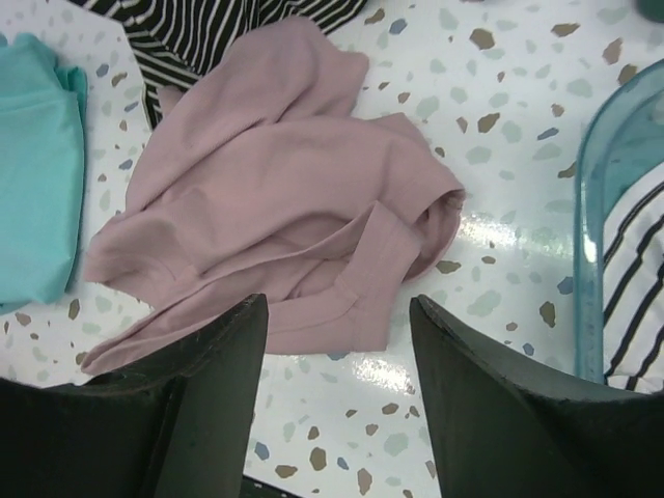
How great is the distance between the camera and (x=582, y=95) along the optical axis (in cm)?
31.3

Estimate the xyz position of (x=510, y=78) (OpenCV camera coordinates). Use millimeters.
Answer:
(137, -142, 325)

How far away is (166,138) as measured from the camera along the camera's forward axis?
1.012 ft

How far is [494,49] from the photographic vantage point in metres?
0.33

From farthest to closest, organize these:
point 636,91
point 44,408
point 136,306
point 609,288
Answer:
point 136,306 → point 609,288 → point 636,91 → point 44,408

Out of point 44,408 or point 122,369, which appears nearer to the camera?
point 44,408

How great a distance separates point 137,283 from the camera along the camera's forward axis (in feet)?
1.23

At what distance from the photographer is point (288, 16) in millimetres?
338

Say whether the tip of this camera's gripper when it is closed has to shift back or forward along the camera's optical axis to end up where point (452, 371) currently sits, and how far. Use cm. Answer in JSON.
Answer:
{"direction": "back", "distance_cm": 5.5}

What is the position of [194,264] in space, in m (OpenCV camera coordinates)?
(-0.115, 0.007, 0.322)

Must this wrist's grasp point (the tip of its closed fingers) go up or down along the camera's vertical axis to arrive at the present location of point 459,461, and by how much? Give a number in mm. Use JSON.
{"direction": "down", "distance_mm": 27}

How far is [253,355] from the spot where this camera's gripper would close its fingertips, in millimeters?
36

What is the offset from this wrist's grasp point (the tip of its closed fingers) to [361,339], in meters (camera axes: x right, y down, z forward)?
(0.018, 0.047, 0.164)

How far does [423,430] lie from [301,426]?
101 mm

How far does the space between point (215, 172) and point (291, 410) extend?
205 mm

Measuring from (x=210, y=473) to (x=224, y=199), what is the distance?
0.863ft

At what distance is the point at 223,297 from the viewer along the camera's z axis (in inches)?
13.31

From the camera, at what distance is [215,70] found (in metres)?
0.29

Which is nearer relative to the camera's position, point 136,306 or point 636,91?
point 636,91

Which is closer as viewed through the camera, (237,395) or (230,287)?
(237,395)

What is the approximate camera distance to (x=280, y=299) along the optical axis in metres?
0.34

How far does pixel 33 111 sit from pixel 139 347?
25.2cm

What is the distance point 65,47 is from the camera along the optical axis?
0.42 m

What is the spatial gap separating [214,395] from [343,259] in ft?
0.82

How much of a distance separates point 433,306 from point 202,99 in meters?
0.25

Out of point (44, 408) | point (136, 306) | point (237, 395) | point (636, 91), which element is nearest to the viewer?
point (44, 408)

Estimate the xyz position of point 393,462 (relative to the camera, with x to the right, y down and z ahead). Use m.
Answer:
(0.043, 0.165, 0.324)
